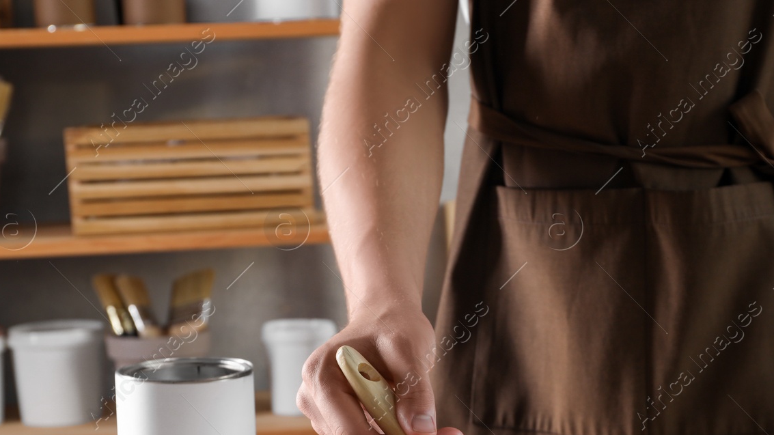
Input: What's the depth to the wooden crate at pixel (190, 174)?
Output: The camera is 1.85 metres from the wooden crate at pixel (190, 174).
Input: The surface at (501, 93) is how far from the camera?
Output: Roughly 1.28 metres from the viewpoint.
Input: For this image, determine the depth of the surface at (754, 5).
Output: About 1.22 metres from the camera.
Input: distance the surface at (140, 333) and the wooden crate at pixel (190, 174)
Output: Around 0.20 metres.
Input: I want to know how far the surface at (754, 5) is from the surface at (501, 93).
Output: 0.22 metres
Input: Taking 1.5 metres as the threshold, is the surface at (374, 325) beyond it from the camera?
Output: no
Input: In this photo, does the surface at (140, 333) lie less than 3 metres from the point the shot was taken from?
Output: yes
